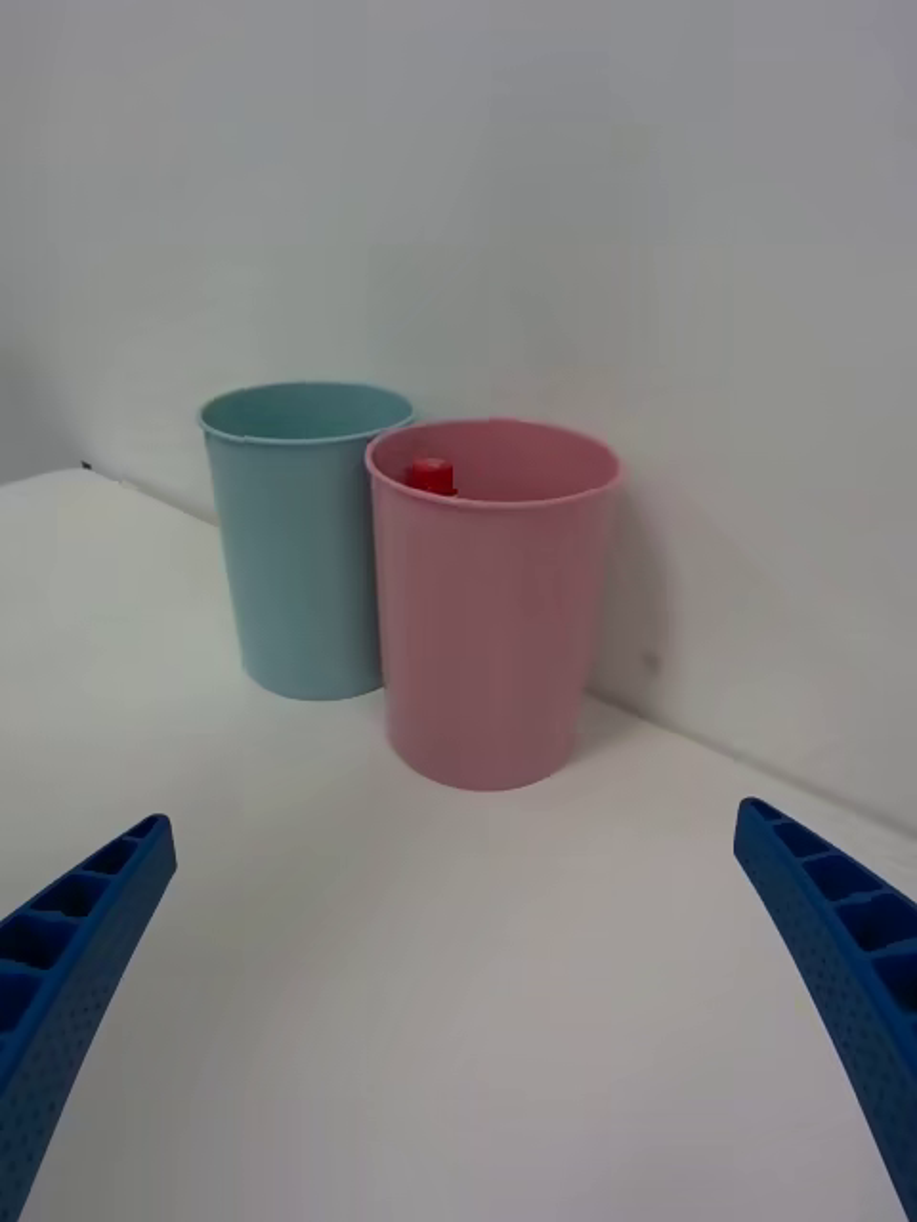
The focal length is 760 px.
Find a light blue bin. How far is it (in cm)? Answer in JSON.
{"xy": [291, 489], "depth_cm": 51.8}
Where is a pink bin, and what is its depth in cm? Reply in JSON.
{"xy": [488, 625], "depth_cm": 46.0}
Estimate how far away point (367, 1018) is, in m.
0.389
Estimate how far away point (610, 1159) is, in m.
0.334
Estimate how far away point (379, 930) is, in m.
0.434
